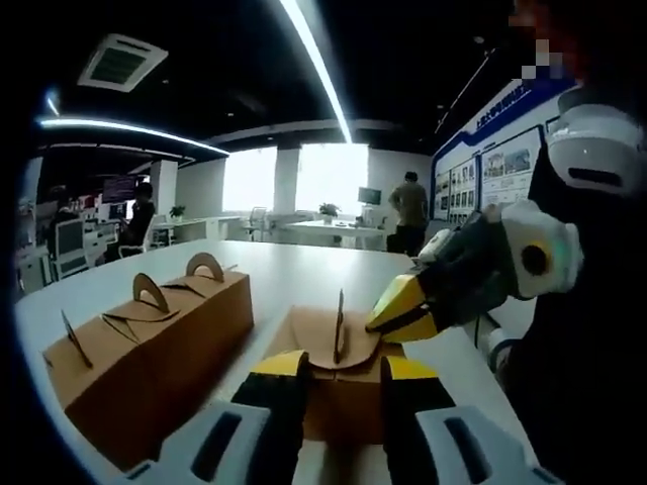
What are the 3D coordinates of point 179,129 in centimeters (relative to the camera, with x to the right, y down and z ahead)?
(-322.6, -263.0, 275.9)

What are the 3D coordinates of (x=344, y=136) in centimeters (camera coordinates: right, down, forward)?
(8.8, -262.6, 400.1)

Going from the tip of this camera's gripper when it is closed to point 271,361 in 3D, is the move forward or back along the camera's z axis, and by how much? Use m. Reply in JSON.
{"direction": "back", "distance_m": 0.027}

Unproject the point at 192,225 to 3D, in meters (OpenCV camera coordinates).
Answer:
(-2.933, -0.694, 3.484)

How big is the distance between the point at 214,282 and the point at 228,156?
5699 millimetres

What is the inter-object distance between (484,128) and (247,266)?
2919 mm

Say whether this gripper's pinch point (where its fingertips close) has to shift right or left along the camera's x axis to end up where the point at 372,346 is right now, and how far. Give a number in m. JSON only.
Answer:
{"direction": "right", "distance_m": 0.025}

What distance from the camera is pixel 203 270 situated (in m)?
0.260

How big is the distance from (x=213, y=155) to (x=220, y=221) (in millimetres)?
2120

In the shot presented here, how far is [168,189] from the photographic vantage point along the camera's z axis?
4.256m

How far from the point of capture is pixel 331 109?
3.061 meters

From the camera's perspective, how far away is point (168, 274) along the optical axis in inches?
18.20

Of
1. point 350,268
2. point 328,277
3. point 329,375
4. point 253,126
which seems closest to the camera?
point 329,375

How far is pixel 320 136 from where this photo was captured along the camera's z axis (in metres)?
4.241

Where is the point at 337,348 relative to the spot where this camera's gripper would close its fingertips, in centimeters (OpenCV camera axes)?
(0.1, 0.5, 0.3)

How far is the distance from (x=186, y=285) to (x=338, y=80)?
3.167 metres

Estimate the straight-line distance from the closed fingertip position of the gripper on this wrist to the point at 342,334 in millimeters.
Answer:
24

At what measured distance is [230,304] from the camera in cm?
23.1

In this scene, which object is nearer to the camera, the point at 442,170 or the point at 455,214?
the point at 455,214

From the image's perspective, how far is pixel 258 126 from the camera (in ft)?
11.614

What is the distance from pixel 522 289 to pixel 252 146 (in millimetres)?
5522

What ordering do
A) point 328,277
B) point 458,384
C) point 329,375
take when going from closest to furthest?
point 329,375 < point 458,384 < point 328,277

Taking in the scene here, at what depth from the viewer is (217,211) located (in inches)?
187.10

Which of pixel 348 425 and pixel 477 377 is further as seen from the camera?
pixel 477 377

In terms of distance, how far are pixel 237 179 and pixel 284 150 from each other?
138.6 centimetres

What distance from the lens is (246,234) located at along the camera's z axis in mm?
4472

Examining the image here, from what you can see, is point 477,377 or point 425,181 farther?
point 425,181
